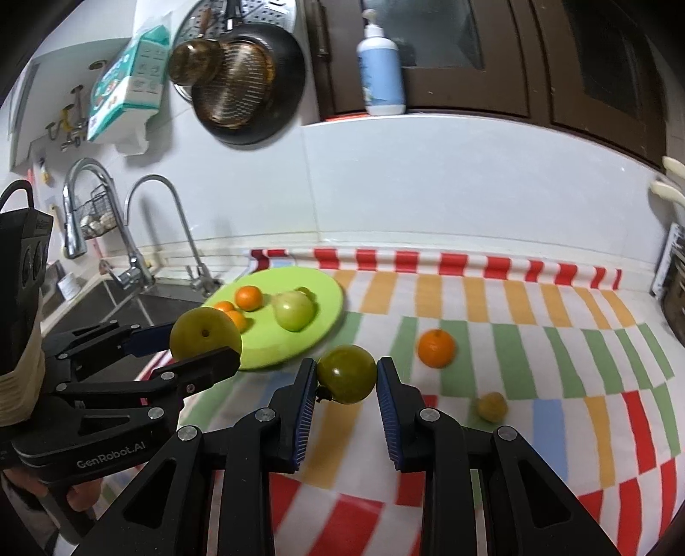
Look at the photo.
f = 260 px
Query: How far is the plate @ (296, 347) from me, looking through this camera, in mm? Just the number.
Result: 287
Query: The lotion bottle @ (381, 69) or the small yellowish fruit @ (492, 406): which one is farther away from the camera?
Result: lotion bottle
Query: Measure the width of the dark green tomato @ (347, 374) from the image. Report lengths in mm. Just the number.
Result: 26
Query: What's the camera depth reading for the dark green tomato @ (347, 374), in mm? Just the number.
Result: 109
